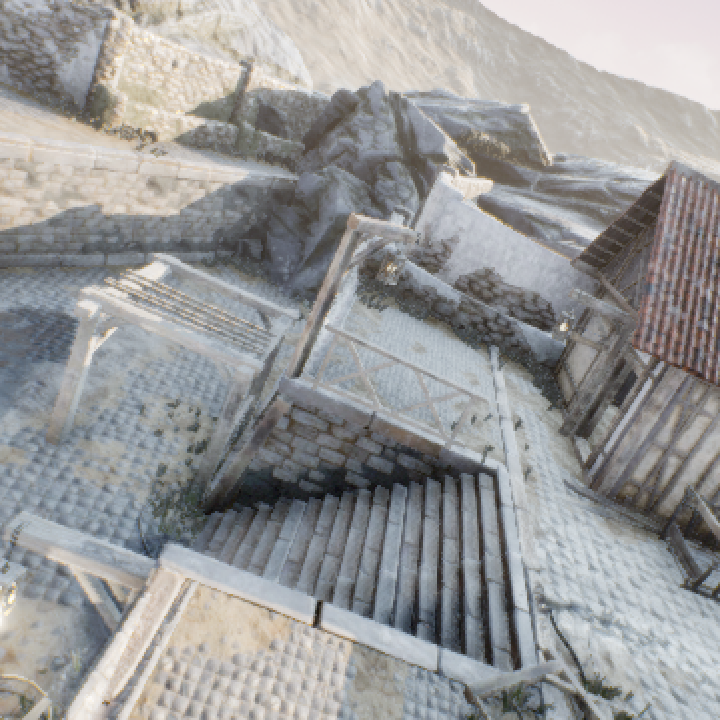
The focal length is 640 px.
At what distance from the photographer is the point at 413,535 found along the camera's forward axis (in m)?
10.2

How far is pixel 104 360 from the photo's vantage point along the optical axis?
15.6 m

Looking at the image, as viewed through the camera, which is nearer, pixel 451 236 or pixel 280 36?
pixel 451 236

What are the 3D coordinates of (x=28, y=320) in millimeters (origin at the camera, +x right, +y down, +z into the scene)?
(-7539, -979, 15825)

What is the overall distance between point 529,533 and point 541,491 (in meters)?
1.59

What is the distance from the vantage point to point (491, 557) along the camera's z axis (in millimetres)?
9105

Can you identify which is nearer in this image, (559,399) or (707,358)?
(707,358)

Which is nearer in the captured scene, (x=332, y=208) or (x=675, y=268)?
(x=675, y=268)

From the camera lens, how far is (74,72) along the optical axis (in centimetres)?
2008

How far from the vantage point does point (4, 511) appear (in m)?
10.9

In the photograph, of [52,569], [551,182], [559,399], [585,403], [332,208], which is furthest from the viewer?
[551,182]

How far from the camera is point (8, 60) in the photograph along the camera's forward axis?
65.4 ft

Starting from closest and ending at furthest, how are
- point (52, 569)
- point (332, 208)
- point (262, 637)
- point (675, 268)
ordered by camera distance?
point (262, 637), point (52, 569), point (675, 268), point (332, 208)

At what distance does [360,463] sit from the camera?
11528 mm

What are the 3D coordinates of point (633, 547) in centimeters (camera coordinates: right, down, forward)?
(471, 319, 1057)

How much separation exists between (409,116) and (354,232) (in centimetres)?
1826

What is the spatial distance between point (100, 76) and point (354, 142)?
29.7 feet

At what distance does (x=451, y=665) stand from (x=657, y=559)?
215 inches

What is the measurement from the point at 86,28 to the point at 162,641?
1935cm

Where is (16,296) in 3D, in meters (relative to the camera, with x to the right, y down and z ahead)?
(-8.16, -1.60, 16.54)

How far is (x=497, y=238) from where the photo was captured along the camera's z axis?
16.6m

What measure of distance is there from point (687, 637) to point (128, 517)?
9176mm

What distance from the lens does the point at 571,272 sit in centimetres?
1629
